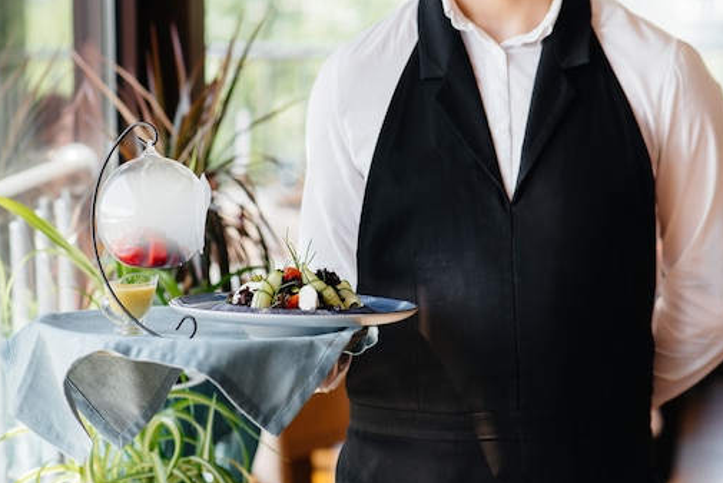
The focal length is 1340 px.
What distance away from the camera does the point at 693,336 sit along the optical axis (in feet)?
6.26

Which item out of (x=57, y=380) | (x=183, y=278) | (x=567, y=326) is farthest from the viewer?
(x=183, y=278)

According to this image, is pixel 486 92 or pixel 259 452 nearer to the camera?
pixel 486 92

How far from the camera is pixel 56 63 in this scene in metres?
3.14

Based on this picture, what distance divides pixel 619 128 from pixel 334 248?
0.42 meters

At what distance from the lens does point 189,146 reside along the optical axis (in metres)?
2.83

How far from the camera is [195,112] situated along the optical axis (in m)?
2.83

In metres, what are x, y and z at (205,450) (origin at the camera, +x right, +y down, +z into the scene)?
(-0.30, 0.40, 2.57)

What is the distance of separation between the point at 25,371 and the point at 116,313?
13 cm

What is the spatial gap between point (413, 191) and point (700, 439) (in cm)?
332

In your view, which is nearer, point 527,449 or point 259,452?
point 527,449

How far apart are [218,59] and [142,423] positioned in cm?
483

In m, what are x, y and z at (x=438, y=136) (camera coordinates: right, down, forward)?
(0.10, -0.14, 1.79)

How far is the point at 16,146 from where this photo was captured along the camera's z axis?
283 centimetres

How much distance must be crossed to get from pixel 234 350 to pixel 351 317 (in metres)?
0.14

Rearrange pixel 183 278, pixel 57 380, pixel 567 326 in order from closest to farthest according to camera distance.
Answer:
pixel 57 380
pixel 567 326
pixel 183 278

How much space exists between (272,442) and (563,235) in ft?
4.59

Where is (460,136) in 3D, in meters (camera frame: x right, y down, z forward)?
(0.13, -0.14, 1.78)

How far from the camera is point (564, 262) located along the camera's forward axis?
1760mm

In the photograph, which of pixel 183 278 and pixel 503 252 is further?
pixel 183 278

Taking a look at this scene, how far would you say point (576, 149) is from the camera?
176 cm

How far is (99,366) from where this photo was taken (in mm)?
1517

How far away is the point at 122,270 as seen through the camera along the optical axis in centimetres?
258
